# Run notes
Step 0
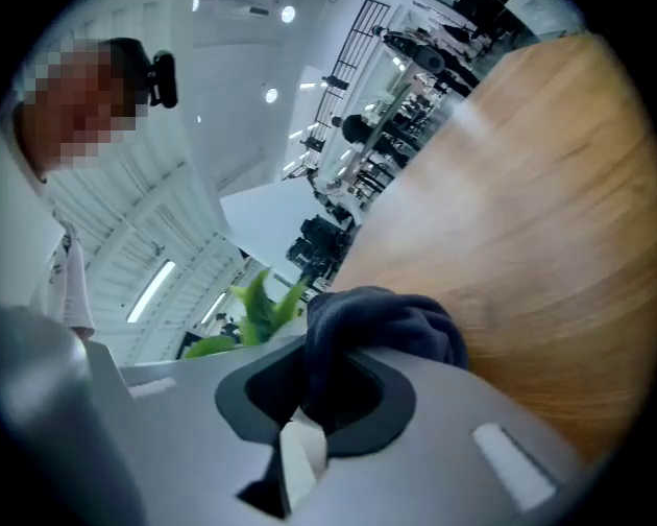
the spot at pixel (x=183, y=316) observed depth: 3.3 m
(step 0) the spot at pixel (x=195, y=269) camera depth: 2.7 m
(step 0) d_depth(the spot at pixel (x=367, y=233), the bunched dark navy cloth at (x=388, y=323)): 0.6 m
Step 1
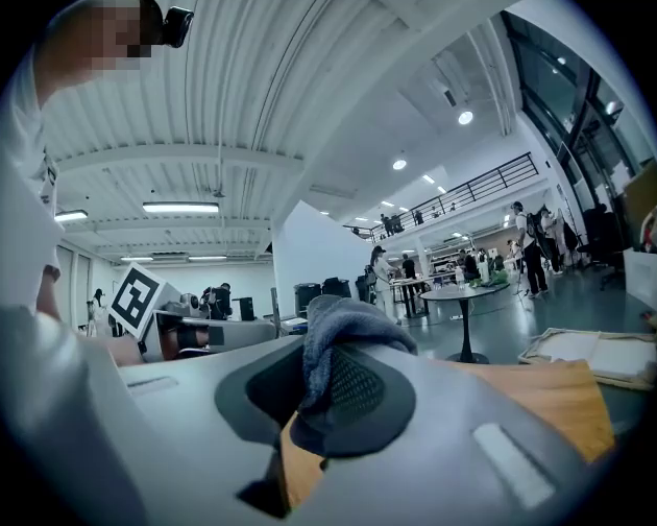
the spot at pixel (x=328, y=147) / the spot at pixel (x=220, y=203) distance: 2.2 m
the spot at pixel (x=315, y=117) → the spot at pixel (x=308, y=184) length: 0.9 m
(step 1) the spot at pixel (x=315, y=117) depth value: 1.3 m
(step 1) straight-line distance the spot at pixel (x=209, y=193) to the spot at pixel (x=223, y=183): 0.4 m
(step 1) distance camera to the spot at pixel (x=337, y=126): 1.2 m
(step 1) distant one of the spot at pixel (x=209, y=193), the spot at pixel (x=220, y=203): The spot at pixel (x=220, y=203)
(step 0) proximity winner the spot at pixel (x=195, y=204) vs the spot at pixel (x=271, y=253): The spot at pixel (x=195, y=204)
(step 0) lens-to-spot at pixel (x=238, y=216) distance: 3.3 m
